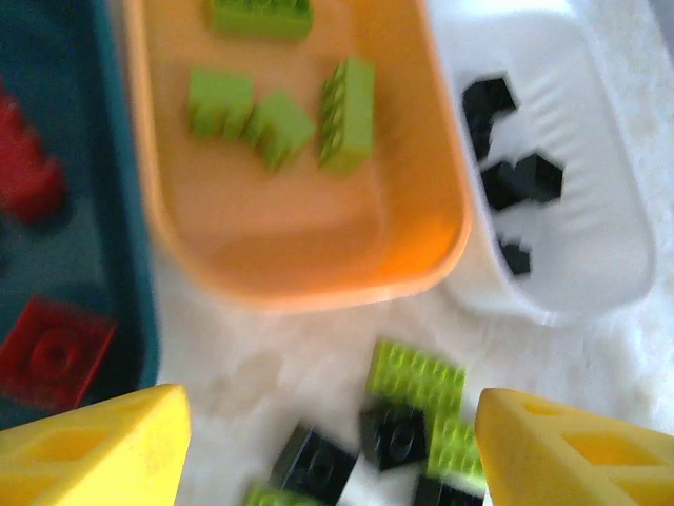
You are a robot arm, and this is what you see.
### If the camera had to face away from the white tray seen at (591, 239), which way would it rotate, left or right?
Left

### If you cut the photo in half but wanted to keep the part of the white tray seen at (591, 239), which half would you throw away, right or left?
Left

